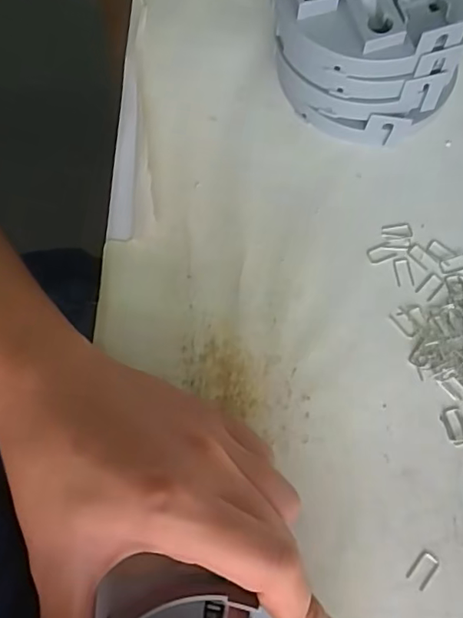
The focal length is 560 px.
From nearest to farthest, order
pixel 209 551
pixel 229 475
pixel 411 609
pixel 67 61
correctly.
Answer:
pixel 209 551 < pixel 229 475 < pixel 411 609 < pixel 67 61

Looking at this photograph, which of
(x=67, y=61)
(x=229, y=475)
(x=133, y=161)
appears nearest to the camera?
(x=229, y=475)

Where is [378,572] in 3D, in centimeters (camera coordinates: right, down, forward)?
(6.7, 12.0, 26.6)

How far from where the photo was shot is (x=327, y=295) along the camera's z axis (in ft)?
0.984

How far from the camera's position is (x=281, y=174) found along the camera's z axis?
0.320m

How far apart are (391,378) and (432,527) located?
70mm

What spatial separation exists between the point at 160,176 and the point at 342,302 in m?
0.121

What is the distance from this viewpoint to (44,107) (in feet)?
3.309

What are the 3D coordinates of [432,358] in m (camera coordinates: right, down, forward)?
(0.103, 0.025, 0.291)

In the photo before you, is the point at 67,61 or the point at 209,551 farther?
the point at 67,61

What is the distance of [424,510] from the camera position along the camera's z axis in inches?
10.81

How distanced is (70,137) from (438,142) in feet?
2.807

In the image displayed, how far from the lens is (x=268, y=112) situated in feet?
1.084

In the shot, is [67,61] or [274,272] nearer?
[274,272]

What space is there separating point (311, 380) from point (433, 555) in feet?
0.314

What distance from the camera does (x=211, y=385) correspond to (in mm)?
285

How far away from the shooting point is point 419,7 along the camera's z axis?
0.273 m

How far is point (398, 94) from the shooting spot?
28.9cm

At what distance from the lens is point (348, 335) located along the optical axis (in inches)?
11.59

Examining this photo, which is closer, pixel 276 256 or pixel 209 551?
pixel 209 551

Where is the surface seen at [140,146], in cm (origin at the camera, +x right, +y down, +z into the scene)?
(-5.1, -9.0, 30.2)

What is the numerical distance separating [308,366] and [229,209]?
0.317ft
